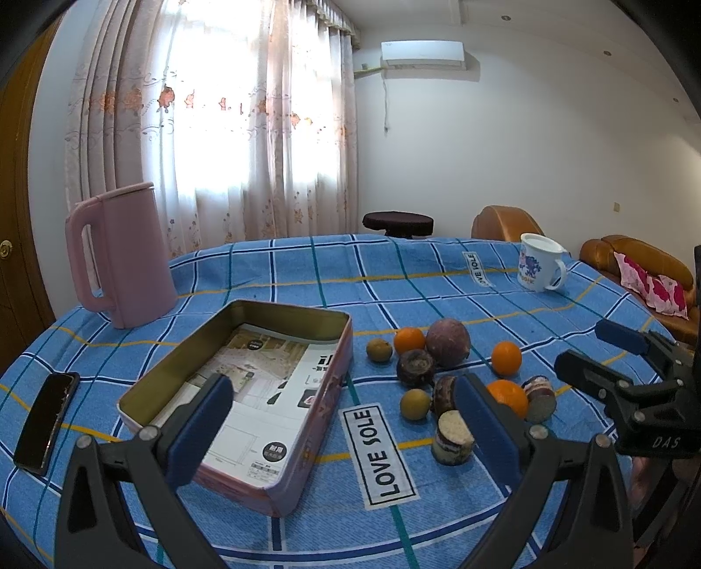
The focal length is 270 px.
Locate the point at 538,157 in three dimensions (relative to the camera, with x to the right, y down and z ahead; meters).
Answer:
(1.870, -1.359, 1.773)

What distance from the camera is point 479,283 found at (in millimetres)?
463

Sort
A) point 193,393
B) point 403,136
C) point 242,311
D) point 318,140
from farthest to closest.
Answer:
1. point 403,136
2. point 318,140
3. point 242,311
4. point 193,393

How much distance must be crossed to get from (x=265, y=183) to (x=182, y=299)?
113.1cm

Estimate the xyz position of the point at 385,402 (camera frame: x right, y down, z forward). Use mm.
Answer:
(37, 91, 222)

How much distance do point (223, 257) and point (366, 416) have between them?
0.388m

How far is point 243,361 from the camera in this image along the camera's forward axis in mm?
270

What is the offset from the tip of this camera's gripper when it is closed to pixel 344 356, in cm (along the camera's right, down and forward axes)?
(0.1, 1.9, 11.4)

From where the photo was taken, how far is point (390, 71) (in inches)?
74.97

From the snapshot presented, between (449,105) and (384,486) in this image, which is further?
(449,105)

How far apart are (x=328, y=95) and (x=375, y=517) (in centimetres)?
242.3

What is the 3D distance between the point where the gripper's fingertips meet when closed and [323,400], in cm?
6.8

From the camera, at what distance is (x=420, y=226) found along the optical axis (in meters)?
2.050

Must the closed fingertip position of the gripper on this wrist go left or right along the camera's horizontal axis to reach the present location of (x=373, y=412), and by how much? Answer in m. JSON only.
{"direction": "right", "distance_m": 0.027}

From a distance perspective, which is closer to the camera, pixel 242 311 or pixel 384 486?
pixel 384 486

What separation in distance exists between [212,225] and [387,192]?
184.0 centimetres

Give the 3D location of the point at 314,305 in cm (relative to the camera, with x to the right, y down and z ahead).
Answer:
(-4.2, 0.9, 39.0)

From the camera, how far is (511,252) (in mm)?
514

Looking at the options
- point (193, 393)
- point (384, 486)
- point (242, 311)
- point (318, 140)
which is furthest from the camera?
point (318, 140)

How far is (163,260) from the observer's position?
364 mm

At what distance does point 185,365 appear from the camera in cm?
22.8

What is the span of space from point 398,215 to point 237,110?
162.5cm

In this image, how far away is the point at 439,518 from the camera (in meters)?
0.120

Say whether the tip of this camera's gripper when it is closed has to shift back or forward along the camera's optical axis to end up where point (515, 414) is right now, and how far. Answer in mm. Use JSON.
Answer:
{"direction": "back", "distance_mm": 59}

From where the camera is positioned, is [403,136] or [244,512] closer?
[244,512]

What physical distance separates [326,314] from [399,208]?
246.5cm

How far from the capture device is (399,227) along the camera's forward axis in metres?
2.080
